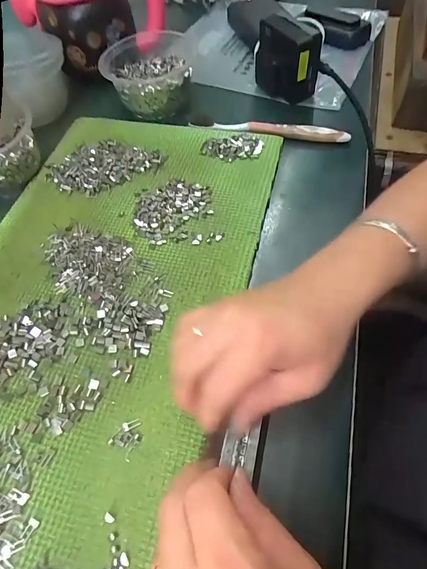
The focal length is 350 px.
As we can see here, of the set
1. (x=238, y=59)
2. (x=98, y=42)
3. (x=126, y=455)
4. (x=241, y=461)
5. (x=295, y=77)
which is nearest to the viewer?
(x=241, y=461)

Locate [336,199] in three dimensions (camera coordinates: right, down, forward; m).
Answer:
(0.126, -0.087, 0.355)

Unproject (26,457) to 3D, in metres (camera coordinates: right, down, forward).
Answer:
(-0.128, 0.118, 0.237)

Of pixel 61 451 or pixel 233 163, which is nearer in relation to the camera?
pixel 61 451

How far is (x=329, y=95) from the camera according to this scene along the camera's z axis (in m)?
0.435

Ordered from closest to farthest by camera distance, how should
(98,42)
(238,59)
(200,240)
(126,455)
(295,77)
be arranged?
(126,455), (200,240), (295,77), (98,42), (238,59)

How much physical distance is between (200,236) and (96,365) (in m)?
0.143

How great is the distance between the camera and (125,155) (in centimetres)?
38.6

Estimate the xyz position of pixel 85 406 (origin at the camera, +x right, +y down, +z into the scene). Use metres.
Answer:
(-0.093, 0.089, 0.251)

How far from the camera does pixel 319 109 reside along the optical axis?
42.7 cm

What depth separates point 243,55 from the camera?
49.6 cm

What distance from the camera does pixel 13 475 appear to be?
231 millimetres

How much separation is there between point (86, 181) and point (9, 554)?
1.037ft

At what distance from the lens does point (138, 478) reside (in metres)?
0.227

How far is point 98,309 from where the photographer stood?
29.0 centimetres

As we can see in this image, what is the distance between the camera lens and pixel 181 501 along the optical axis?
0.538 feet

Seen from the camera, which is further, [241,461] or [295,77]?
[295,77]

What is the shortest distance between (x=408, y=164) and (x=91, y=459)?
1.409 feet

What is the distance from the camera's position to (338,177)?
36.7 cm

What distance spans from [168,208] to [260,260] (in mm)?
105

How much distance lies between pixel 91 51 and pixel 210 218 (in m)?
0.321

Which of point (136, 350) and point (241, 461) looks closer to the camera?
point (241, 461)

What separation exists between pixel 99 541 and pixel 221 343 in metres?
0.144
